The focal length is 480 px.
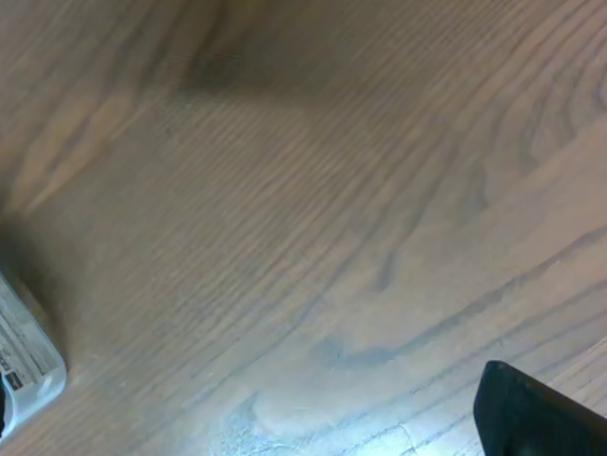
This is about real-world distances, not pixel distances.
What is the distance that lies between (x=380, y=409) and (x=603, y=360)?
0.13 m

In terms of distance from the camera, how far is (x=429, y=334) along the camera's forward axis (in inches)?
11.49

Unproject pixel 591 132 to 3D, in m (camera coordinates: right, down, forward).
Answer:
(0.163, -0.055, 0.296)

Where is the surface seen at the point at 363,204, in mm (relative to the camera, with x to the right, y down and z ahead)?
(34, -14, 292)

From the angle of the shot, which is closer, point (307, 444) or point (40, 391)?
point (40, 391)

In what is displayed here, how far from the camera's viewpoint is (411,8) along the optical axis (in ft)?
0.97

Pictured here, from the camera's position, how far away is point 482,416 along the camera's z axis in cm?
10.0

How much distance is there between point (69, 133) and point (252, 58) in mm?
126

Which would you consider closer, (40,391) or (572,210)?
(40,391)

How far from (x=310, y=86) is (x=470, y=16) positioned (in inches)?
4.02

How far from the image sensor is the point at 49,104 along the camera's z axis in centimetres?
28.9

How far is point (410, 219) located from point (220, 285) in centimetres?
12.0

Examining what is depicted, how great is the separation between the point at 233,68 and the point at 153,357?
18.6 centimetres

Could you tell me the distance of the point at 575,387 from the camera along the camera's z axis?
0.29 metres

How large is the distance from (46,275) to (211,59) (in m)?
0.17

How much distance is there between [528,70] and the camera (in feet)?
0.97

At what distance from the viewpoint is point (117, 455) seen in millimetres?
286

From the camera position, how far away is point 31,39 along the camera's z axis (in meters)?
0.29

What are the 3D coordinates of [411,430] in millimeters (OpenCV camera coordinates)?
(62, 118, 290)

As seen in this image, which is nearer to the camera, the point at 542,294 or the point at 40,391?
the point at 40,391

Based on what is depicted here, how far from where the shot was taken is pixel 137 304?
288 millimetres
